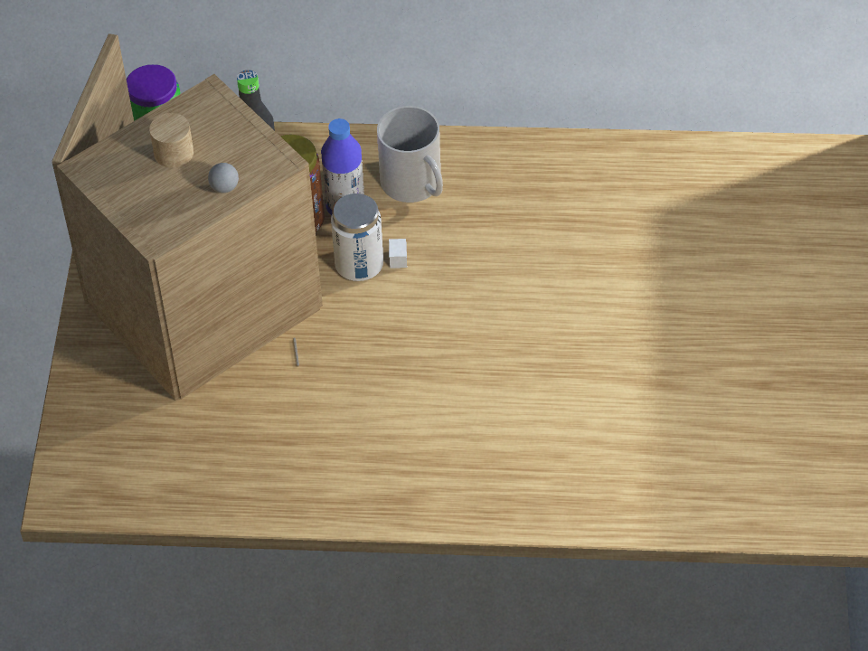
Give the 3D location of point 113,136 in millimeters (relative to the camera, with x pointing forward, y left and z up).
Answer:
(3078, 430, 253)

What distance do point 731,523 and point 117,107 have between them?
1038 mm

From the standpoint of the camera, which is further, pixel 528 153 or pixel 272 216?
pixel 528 153

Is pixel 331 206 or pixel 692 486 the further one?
pixel 331 206

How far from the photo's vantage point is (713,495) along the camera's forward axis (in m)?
3.078

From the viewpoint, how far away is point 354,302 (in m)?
3.290

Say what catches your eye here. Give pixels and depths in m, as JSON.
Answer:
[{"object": "bottle", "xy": [341, 164], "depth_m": 3.287}, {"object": "cylinder", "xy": [171, 140], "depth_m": 3.004}]

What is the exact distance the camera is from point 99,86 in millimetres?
3151

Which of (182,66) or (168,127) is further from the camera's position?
(182,66)

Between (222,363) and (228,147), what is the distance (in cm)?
32.4

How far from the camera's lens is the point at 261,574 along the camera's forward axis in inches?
147.76

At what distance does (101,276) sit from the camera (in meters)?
3.157

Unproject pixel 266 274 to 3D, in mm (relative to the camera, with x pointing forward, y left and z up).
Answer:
(3136, 229, 70)

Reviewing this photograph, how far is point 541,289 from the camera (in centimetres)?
329.6

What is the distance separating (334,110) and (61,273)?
2.033ft

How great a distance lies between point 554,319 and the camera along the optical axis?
3.263 metres

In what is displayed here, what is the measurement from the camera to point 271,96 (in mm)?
4396

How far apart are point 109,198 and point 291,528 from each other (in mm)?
500
